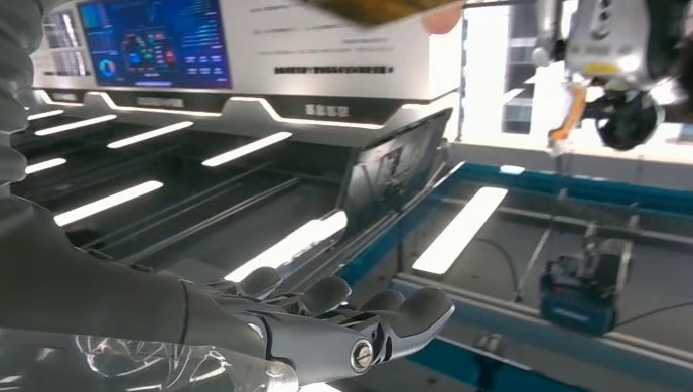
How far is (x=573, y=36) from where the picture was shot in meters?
1.816

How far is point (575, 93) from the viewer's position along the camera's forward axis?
6.032 ft

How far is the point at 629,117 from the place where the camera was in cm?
187.8

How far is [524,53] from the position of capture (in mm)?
6914

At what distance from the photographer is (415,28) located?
19.584ft
